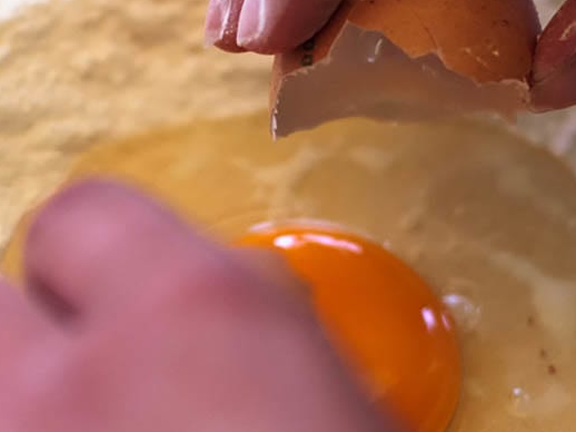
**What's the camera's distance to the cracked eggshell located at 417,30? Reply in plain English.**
Roughly 0.205 m.

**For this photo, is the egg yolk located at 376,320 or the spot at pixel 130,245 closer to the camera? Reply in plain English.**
The spot at pixel 130,245, by the look of it.

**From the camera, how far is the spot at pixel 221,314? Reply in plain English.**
Roughly 0.144 m.

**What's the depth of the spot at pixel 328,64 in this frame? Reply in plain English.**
Somewhere near 0.215 m.

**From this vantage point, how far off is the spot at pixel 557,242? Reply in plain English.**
About 0.264 m.

